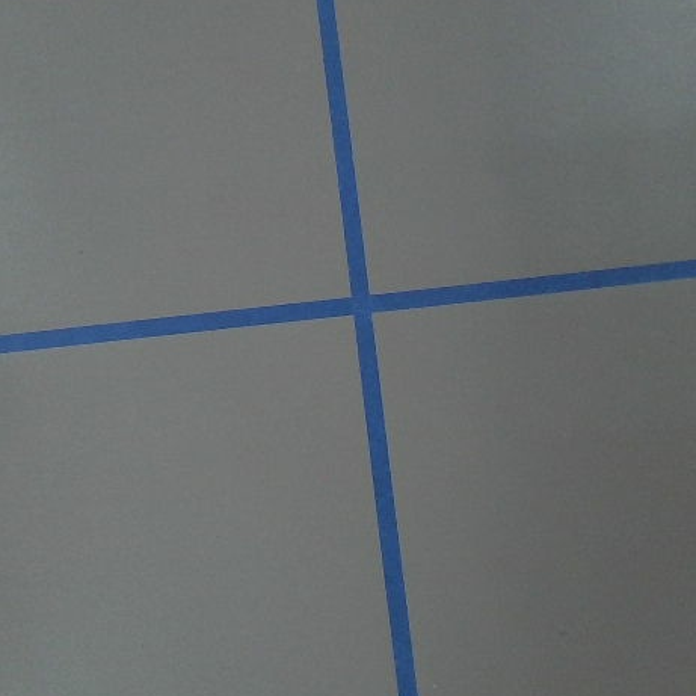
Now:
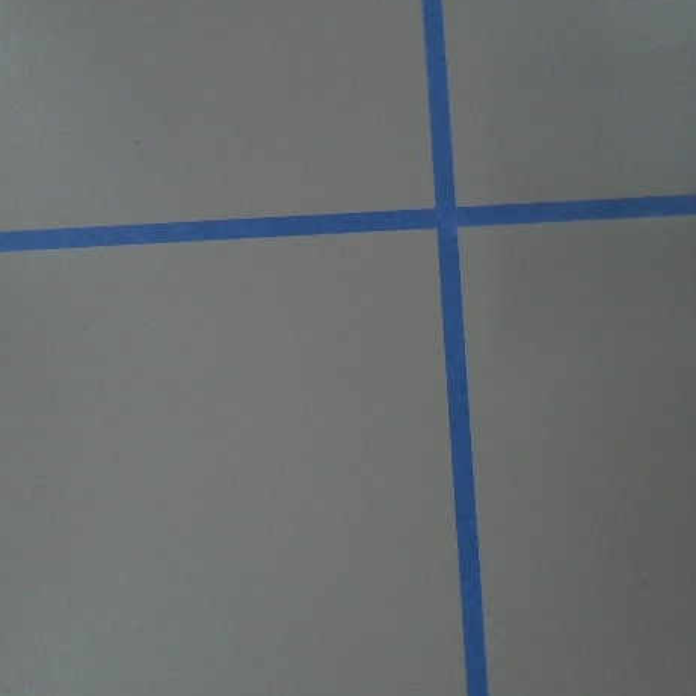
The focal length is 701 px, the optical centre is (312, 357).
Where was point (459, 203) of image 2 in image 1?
[372, 291]
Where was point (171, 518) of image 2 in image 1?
[124, 594]
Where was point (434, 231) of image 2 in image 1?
[350, 318]
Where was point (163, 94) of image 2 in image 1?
[102, 208]
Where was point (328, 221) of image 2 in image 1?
[255, 313]
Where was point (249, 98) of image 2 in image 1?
[180, 208]
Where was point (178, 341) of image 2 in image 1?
[124, 430]
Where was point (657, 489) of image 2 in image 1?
[567, 542]
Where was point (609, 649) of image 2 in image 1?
[533, 694]
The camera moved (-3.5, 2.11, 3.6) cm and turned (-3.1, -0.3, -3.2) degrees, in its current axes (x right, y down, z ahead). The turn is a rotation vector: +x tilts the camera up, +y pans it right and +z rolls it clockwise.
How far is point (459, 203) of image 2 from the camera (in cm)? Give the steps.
Match in image 1: (372, 291)
Lens distortion: small
Without the rotation = (372, 291) rotated by (3.1, 0.3, 3.2) degrees = (381, 256)
Disparity in x = 381 - 459 = -78 px
Pixels from centre = 381 - 312 = 69 px
Depth = (focal length × move right - pixels from centre × move ahead) / disparity = (701 × (-3.5) - 69 × 3.6) / (-78) = (-2453.5 - 248.4) / (-78) = -2701.9 / (-78) = 34.6 cm
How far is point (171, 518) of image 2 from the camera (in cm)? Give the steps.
Match in image 1: (124, 594)
Lens distortion: small
Without the rotation = (124, 594) rotated by (3.1, 0.3, 3.2) degrees = (119, 542)
Disparity in x = 119 - 171 = -52 px
Pixels from centre = 119 - 312 = -193 px
Depth = (focal length × move right - pixels from centre × move ahead) / disparity = (701 × (-3.5) - (-193) × 3.6) / (-52) = (-2453.5 - (-694.8)) / (-52) = -1758.7 / (-52) = 33.8 cm
